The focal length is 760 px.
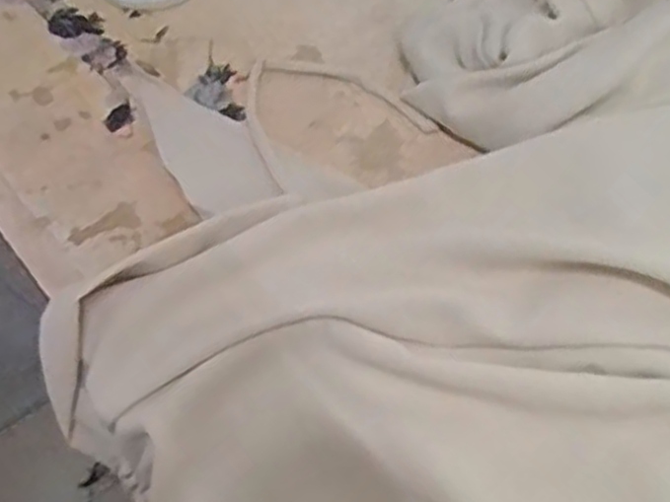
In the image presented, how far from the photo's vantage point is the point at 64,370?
1.198 feet

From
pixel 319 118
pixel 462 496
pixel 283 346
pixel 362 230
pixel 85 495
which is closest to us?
pixel 462 496

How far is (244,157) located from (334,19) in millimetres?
143

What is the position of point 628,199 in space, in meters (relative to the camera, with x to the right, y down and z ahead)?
(0.136, -0.024, 0.351)

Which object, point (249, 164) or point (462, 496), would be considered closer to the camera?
point (462, 496)

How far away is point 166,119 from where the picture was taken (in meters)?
0.452

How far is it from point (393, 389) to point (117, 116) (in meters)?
0.249

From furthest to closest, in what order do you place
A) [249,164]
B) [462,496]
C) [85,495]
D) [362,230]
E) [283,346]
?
[85,495] → [249,164] → [362,230] → [283,346] → [462,496]

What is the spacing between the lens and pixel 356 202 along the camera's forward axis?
0.379 m

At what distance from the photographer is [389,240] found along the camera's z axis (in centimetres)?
36.6

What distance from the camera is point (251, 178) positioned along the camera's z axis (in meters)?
0.402

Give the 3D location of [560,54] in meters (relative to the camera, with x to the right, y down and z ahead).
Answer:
(0.127, -0.111, 0.423)

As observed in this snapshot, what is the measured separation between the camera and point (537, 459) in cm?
30.8

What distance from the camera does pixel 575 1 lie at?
45.4 centimetres

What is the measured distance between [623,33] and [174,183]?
0.266m

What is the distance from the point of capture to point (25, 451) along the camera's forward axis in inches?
43.81

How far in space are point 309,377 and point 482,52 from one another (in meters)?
0.218

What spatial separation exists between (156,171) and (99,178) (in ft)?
0.110

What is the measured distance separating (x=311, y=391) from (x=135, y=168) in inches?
7.32

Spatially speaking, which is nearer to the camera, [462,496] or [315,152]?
[462,496]

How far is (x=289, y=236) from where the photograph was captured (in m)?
0.370

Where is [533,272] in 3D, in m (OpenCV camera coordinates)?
(0.089, 0.010, 0.341)

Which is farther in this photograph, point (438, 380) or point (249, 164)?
point (249, 164)
